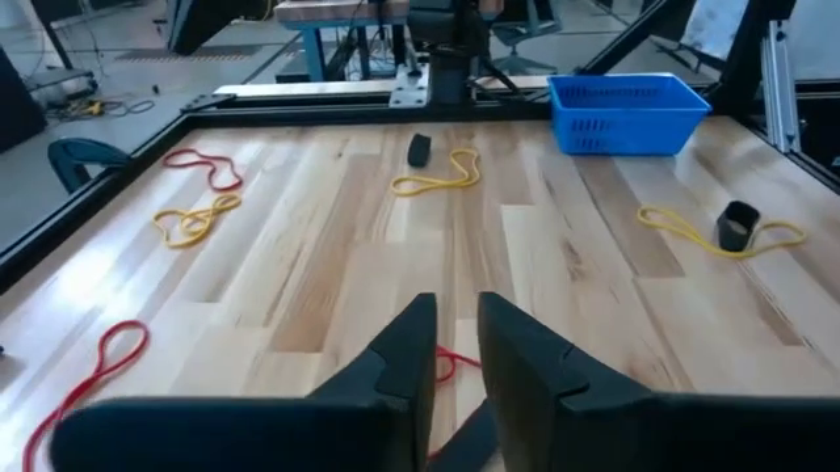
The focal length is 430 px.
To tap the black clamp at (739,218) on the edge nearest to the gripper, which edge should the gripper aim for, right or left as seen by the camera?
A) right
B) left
B
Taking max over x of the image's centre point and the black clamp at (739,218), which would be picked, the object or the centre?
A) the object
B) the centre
A
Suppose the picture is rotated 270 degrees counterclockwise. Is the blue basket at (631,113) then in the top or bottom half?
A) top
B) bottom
B
